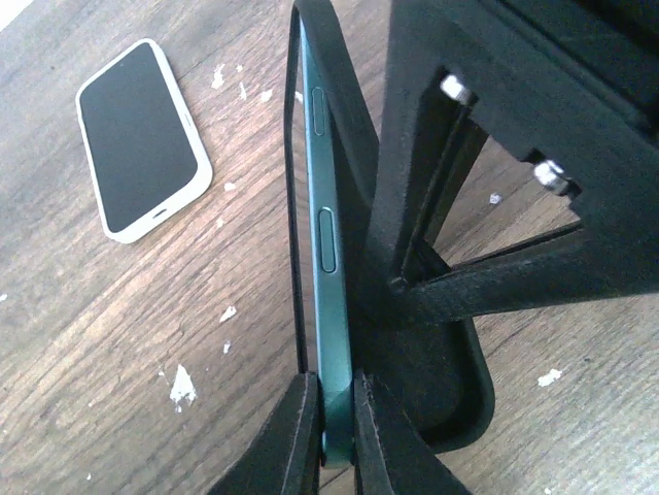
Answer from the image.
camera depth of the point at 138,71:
28 centimetres
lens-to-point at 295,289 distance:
20 centimetres
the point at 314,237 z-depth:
10 centimetres
